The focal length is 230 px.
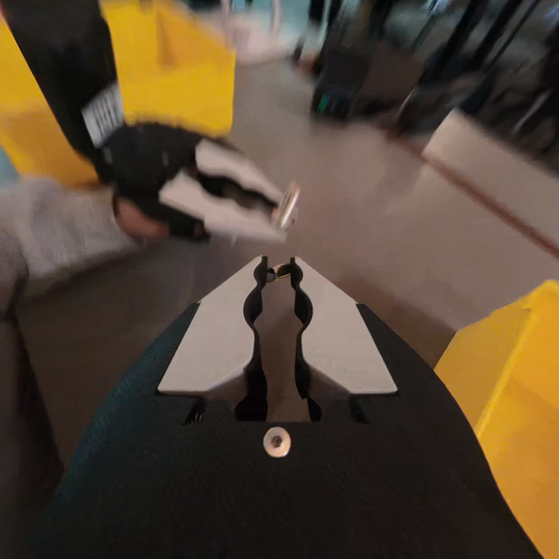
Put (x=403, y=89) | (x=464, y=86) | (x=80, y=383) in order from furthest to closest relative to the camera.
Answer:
1. (x=403, y=89)
2. (x=464, y=86)
3. (x=80, y=383)

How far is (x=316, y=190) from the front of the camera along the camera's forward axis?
1.138ft

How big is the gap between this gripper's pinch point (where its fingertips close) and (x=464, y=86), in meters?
0.436

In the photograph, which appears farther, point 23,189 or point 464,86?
point 464,86

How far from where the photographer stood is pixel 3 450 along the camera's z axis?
0.175m

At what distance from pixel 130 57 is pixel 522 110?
2.588 m

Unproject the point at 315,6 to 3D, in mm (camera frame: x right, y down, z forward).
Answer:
(257, -1952, 1677)

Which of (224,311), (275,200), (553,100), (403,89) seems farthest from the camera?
(553,100)

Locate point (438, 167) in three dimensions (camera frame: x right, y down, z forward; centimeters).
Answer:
(26.6, -18.6, 39.2)

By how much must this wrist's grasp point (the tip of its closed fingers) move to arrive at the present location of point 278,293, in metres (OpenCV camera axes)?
(-0.001, 0.029, 0.115)

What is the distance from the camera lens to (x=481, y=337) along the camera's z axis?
0.207 meters

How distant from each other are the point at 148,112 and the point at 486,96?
2.233 meters

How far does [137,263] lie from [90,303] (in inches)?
2.39

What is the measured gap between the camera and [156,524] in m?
0.040

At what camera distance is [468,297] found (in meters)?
0.285

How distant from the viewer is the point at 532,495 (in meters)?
0.200

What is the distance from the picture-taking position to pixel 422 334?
25.9 centimetres

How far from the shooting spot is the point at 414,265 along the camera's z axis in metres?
0.300

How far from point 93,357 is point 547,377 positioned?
0.431m

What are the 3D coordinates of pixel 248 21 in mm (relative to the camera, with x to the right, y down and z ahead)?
(-78, -644, 586)

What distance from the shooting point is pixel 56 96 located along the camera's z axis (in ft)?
0.455

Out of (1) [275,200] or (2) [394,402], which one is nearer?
(2) [394,402]

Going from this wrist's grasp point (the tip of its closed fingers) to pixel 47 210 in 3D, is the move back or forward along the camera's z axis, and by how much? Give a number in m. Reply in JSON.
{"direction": "forward", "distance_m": 0.066}

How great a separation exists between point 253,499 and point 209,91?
0.417 metres

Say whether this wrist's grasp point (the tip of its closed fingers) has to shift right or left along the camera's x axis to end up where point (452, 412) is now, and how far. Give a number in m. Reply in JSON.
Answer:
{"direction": "right", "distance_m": 0.044}

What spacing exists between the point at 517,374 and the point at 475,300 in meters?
0.085

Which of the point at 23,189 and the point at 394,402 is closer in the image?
the point at 394,402
